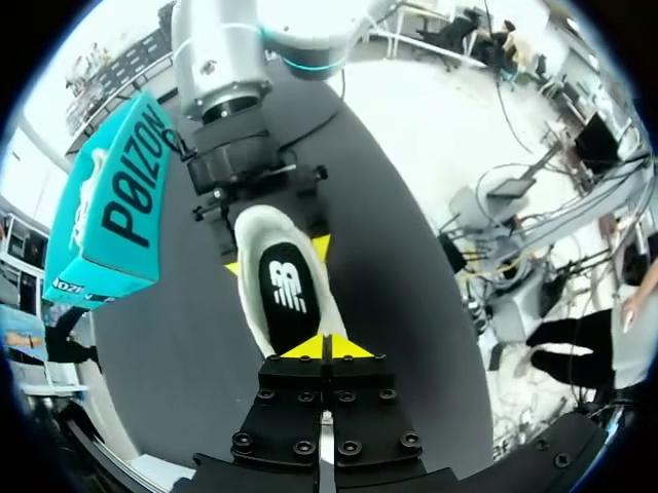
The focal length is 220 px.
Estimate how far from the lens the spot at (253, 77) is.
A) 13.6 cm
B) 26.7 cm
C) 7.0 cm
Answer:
A
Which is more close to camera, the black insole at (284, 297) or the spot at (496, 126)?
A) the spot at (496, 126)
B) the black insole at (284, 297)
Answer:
B
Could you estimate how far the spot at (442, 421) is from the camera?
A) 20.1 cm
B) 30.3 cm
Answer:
A
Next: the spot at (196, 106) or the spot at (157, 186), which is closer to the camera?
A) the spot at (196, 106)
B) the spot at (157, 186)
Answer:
A
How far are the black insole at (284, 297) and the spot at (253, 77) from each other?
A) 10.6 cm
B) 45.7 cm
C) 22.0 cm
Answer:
C
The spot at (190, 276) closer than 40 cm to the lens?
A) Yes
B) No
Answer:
A
